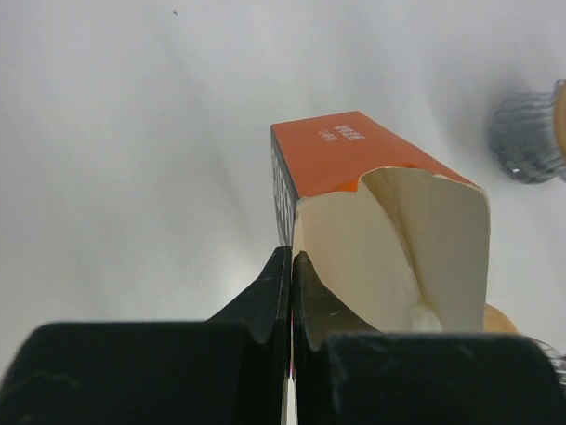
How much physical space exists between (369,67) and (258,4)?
0.451 ft

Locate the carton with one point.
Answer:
[339, 152]

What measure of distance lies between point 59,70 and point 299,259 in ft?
1.150

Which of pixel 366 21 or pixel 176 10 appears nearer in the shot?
pixel 176 10

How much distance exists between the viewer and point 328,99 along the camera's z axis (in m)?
0.397

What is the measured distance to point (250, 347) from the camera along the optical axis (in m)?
0.040

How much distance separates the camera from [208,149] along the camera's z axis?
14.75 inches

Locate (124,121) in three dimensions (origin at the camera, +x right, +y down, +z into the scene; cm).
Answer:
(-15.8, -9.0, 36.1)

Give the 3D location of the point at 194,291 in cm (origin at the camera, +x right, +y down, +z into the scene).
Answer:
(-9.0, 8.1, 37.2)

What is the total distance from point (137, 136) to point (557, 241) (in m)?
0.512

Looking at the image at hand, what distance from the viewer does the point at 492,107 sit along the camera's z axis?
17.01 inches

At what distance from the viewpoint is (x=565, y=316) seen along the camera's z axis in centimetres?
45.1

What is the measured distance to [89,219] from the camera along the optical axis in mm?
355

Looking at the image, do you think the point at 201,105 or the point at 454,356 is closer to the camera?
the point at 454,356

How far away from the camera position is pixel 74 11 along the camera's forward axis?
1.158 feet

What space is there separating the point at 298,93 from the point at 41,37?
0.255m

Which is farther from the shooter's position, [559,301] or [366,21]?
[559,301]

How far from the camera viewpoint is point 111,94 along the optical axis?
14.12 inches
